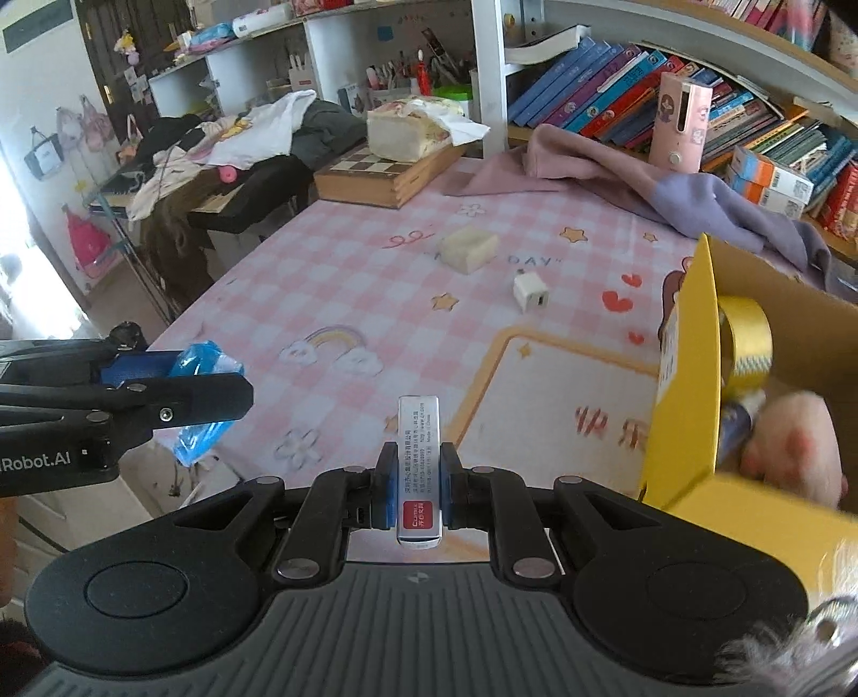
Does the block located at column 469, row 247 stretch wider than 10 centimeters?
nope
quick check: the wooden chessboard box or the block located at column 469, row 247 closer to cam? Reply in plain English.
Looks like the block.
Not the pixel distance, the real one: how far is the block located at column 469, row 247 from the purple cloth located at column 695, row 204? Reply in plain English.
~32.1 centimeters
